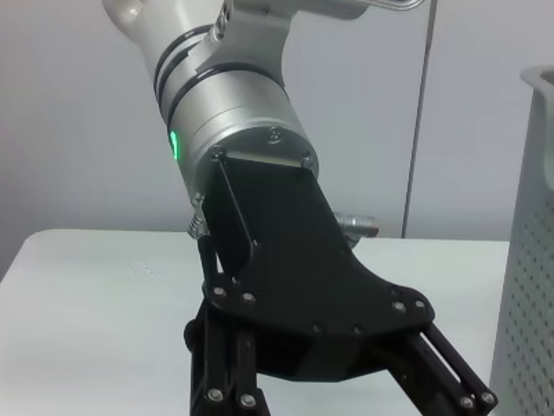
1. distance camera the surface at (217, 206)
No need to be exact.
around 345 mm
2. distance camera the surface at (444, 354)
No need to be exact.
around 294 mm
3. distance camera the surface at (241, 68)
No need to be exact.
around 393 mm
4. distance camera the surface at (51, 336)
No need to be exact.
around 532 mm
